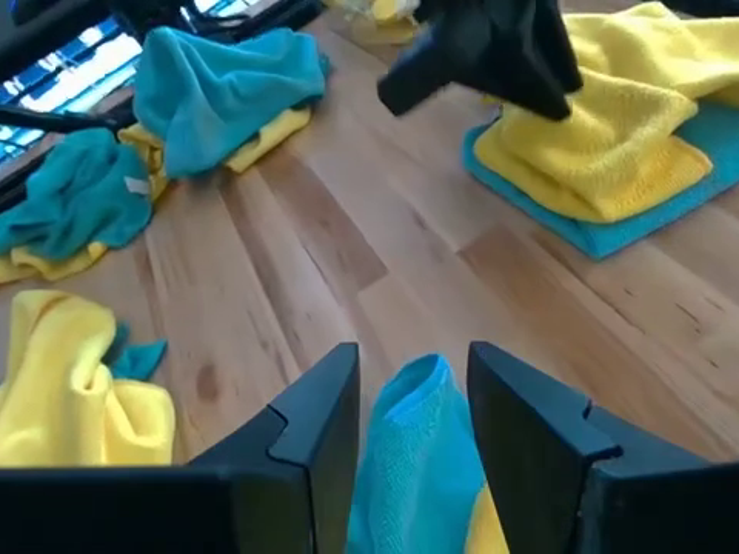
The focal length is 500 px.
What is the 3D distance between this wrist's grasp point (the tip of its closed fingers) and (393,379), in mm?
182

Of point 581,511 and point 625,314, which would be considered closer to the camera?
point 581,511

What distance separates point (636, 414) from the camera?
244 mm

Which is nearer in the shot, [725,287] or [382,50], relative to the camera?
[725,287]

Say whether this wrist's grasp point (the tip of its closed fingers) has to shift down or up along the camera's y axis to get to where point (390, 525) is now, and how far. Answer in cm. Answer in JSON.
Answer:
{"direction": "down", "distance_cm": 8.8}

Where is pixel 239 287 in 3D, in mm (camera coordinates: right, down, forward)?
(-106, 8, 407)

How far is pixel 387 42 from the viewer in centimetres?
53.8

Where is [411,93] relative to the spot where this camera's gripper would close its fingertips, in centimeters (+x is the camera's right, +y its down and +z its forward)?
(0.9, -10.5, 12.5)

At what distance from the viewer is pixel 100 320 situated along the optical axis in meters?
0.40

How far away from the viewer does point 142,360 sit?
390 millimetres

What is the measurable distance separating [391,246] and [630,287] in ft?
0.53

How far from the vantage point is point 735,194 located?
0.961 feet

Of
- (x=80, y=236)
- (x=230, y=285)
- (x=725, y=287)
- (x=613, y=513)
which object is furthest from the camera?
(x=80, y=236)

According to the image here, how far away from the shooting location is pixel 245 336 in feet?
1.22

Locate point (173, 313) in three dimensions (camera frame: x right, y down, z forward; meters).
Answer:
(-0.164, 0.030, 0.419)

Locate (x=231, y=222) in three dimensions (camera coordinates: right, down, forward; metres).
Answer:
(-0.128, -0.051, 0.464)

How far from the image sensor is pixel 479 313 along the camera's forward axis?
0.31 meters

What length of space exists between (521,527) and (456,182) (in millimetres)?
331

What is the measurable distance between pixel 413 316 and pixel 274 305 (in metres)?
0.11

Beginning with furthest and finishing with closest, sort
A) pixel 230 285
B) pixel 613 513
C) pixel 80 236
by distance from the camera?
1. pixel 80 236
2. pixel 230 285
3. pixel 613 513

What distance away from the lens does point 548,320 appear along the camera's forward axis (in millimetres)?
290

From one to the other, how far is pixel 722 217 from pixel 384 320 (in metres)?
0.21

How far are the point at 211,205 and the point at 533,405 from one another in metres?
0.46

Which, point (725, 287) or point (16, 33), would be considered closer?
point (725, 287)

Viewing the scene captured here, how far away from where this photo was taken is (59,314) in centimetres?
39.4

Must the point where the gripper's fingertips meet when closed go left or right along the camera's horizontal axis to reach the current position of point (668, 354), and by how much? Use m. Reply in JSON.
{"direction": "right", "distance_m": 0.143}

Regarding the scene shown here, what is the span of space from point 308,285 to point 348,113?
0.21m
